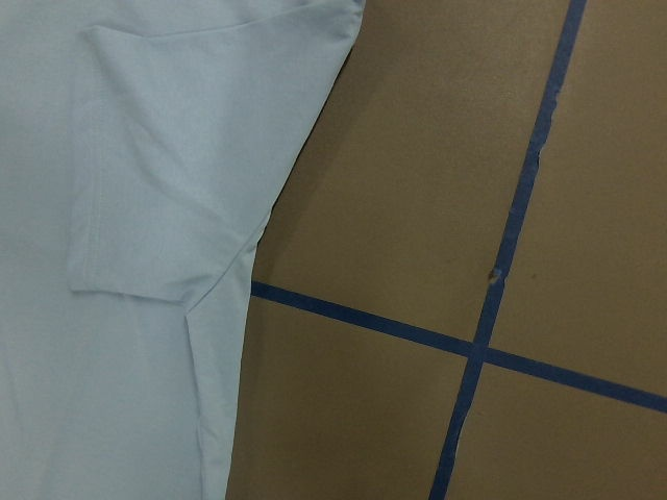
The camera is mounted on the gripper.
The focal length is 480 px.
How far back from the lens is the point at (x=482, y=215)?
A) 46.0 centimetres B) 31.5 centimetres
B
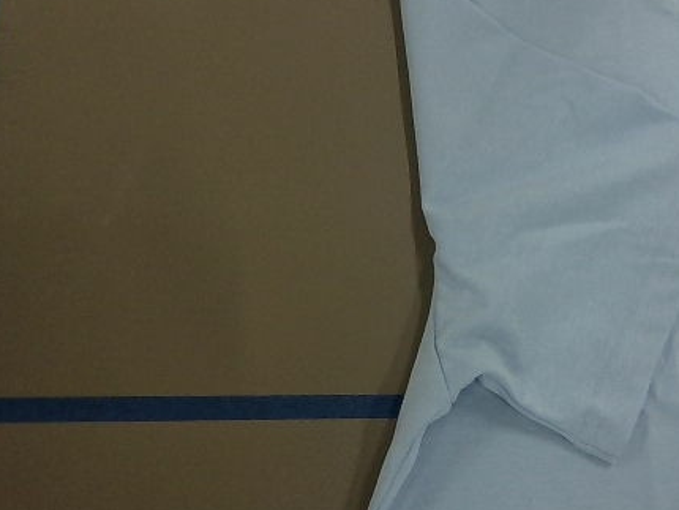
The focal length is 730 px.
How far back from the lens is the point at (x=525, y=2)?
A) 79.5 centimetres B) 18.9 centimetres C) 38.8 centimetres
C
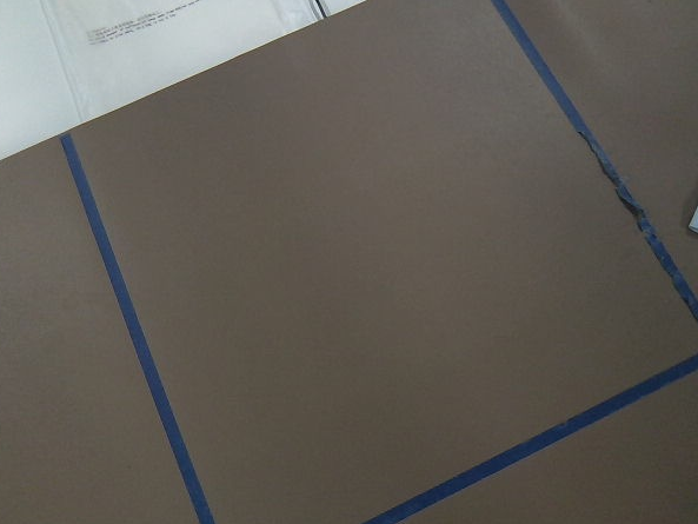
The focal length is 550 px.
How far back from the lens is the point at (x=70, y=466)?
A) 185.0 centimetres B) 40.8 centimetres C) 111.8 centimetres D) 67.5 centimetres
B
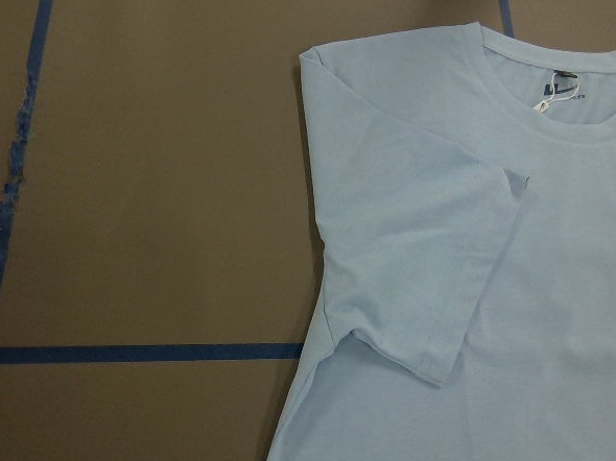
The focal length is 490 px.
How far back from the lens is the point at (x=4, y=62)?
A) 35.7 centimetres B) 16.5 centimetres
A
